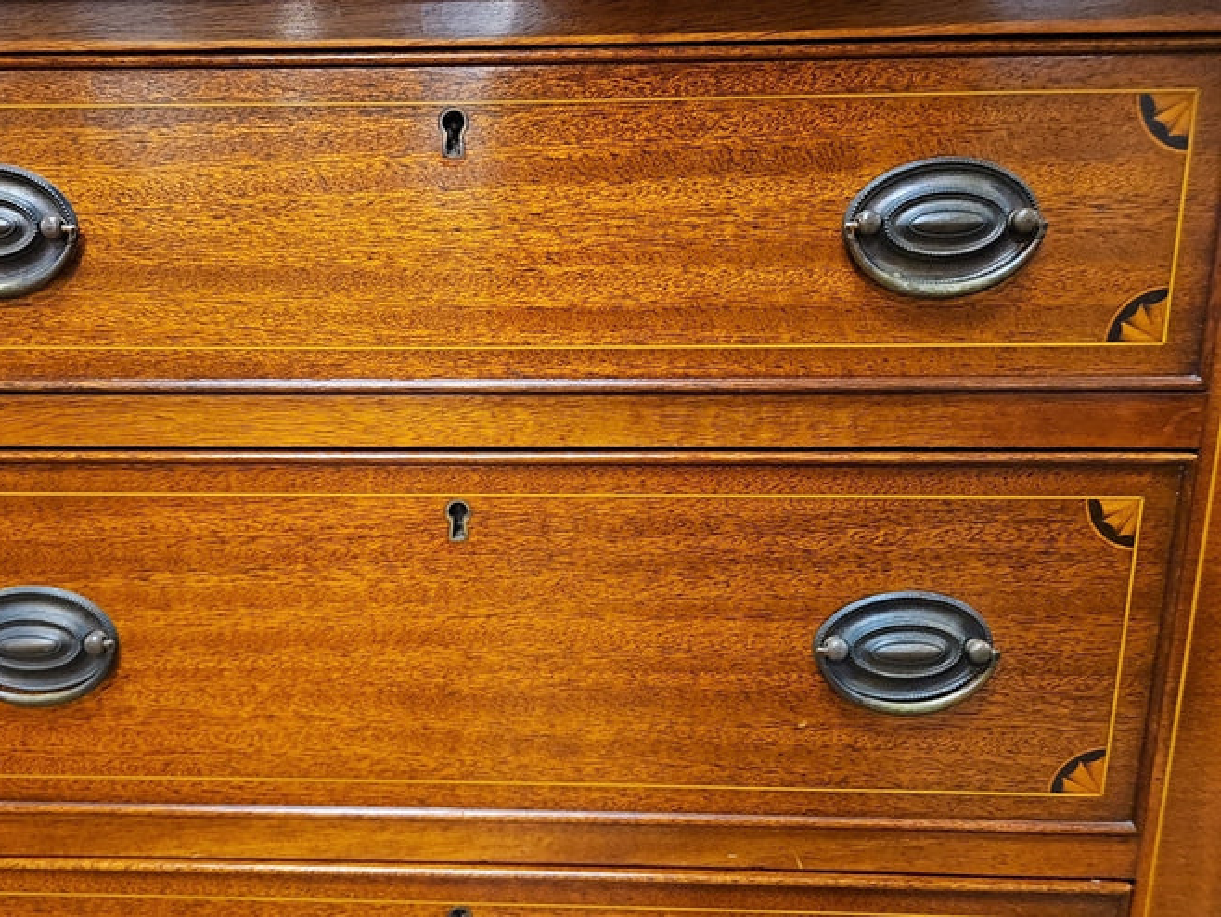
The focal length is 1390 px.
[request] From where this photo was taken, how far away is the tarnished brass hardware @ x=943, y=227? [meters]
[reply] ~0.595 m
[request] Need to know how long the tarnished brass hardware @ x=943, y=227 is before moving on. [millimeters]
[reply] ~87 mm
